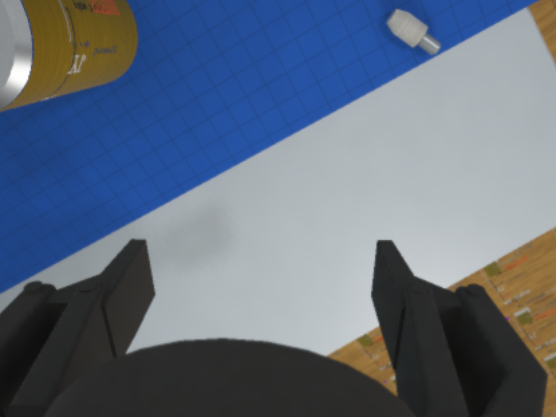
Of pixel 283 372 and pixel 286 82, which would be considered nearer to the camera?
pixel 283 372

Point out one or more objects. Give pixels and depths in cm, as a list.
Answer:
- can [27, 31]: 15.3 cm
- plug [411, 31]: 24.3 cm

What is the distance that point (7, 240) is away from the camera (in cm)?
32.5

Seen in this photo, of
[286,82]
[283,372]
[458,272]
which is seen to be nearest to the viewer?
[283,372]

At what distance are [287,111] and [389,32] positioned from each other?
0.081 meters

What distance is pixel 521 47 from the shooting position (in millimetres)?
257

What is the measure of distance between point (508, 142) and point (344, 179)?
0.378ft

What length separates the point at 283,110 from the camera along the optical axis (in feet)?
0.911

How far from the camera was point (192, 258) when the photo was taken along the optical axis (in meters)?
0.327

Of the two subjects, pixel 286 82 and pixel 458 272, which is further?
pixel 458 272

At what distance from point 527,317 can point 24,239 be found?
1.436 meters

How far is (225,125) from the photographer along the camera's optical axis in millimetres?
283

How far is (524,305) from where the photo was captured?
4.201 feet

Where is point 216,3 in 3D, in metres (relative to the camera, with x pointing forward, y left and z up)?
(0.253, 0.038, 0.127)

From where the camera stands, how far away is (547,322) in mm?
1304

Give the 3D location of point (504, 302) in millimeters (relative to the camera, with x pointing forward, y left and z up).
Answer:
(1279, -719, -298)

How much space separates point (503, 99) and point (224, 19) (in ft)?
0.623

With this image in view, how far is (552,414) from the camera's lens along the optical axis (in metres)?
1.462
